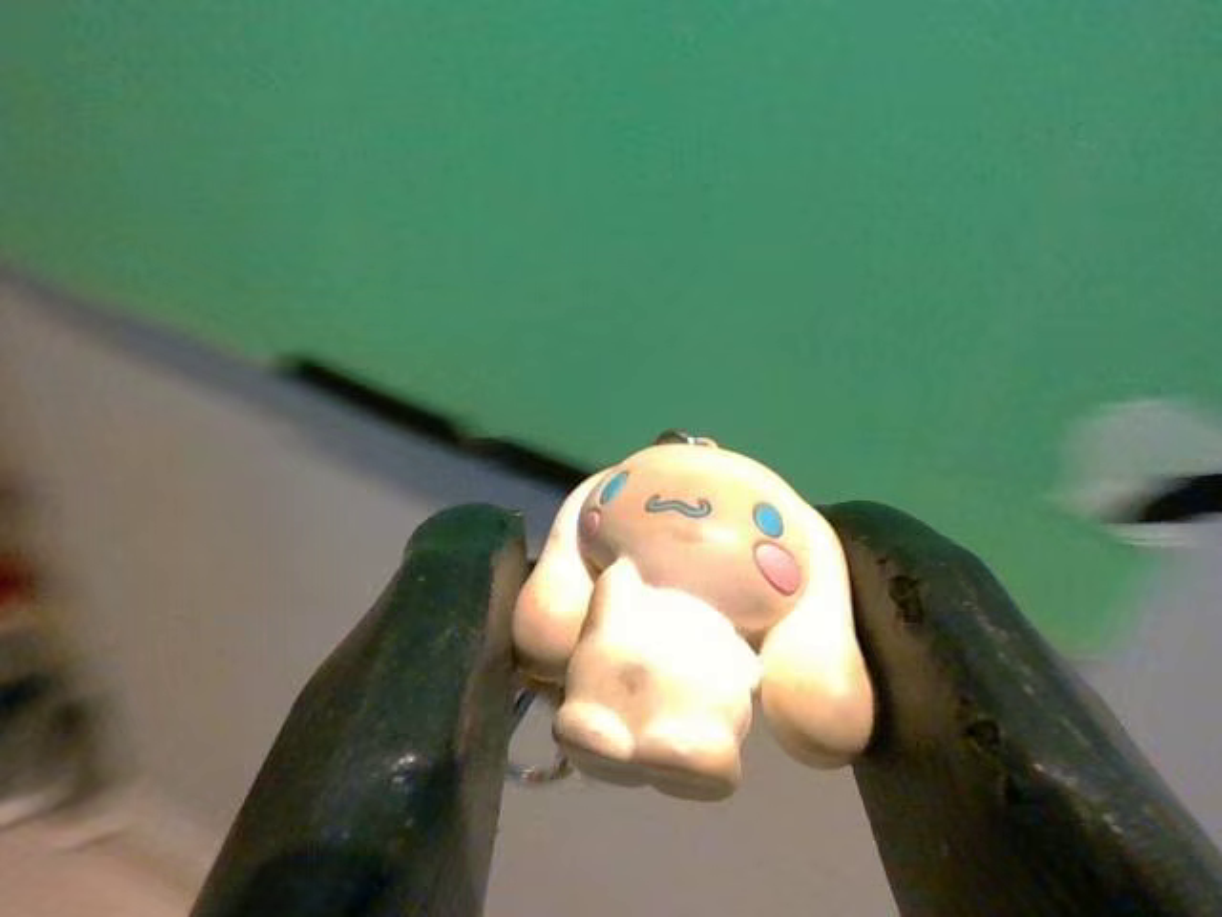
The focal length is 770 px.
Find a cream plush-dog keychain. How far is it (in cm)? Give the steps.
Position in the image: (684, 591)
Edges: (638, 454), (732, 792)
Apparent size = √((732 - 638)² + (792 - 454)²) = 351 px
True size ≈ 3.9 cm
Distance = focal length × true size / apparent size = 770 × 3.9 / 351 = 8.6 cm
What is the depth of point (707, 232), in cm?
26.1
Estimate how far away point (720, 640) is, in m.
0.076
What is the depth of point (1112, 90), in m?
0.203
